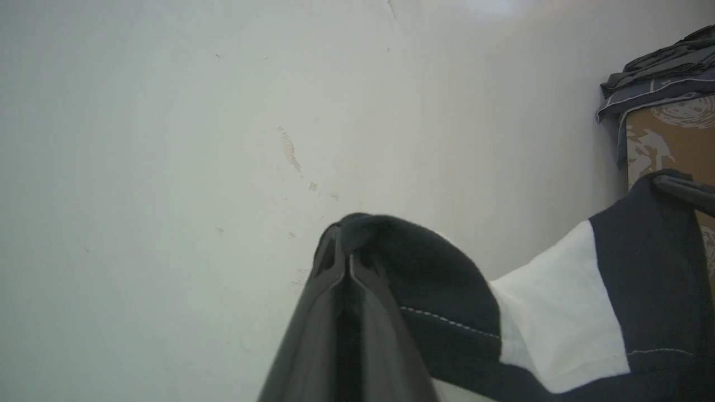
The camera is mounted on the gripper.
The pale wall at <223, 140> has a depth from the camera of 0.501 m.
The image puts the spot at pixel <492, 230> at a depth of 0.665 m.
The distance from the camera to the spot at pixel <51, 379> is 0.398 m.
Seen from the camera, the spot at pixel <393, 52> lies further off than the spot at pixel <184, 361> by about 0.161 m.
In this image, the depth of the spot at pixel <391, 182> is roughly 0.583 m.
The estimated distance from the pale wall at <223, 140> to the spot at pixel <152, 156> is 0.117 m.
The image puts the spot at pixel <180, 149> at a depth of 0.477 m.
